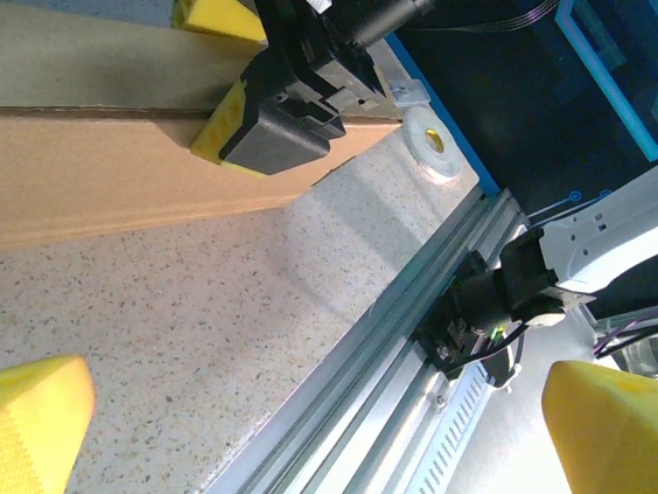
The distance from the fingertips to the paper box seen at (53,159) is 16.6cm.
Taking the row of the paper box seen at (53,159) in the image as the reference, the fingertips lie below it.
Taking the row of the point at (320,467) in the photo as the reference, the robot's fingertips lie above it.
